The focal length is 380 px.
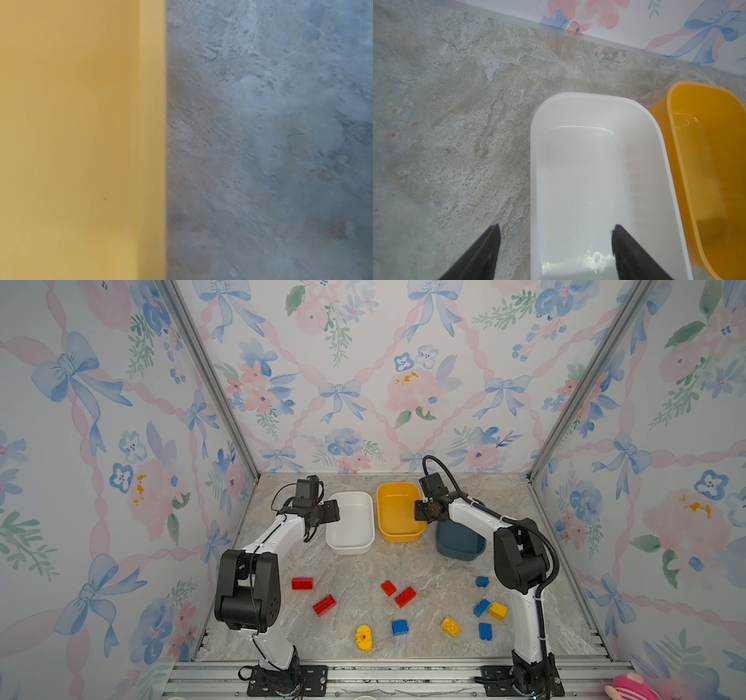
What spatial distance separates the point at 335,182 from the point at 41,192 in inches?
4.25

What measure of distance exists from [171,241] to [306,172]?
2.15 inches

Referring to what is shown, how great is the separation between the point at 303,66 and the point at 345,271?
6.9 cm

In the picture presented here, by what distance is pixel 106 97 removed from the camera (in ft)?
0.47

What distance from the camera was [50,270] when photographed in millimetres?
143

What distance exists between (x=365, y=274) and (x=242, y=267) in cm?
4.1

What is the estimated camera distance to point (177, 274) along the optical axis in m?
0.14

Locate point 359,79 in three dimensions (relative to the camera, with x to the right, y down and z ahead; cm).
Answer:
(6.2, -2.1, 14.5)

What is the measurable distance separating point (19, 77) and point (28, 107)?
12mm

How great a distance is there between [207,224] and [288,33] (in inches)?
2.88

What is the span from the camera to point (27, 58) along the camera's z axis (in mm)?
144

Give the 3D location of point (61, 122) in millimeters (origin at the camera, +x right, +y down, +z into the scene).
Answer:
(-48, -7, 143)

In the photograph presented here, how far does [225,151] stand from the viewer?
14.6 centimetres

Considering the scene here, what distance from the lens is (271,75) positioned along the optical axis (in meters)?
0.15

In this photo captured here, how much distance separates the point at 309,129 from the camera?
145mm

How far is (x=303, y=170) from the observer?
145 mm

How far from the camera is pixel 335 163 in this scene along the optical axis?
0.14m

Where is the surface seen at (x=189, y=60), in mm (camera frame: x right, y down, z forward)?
(0, -29, 147)
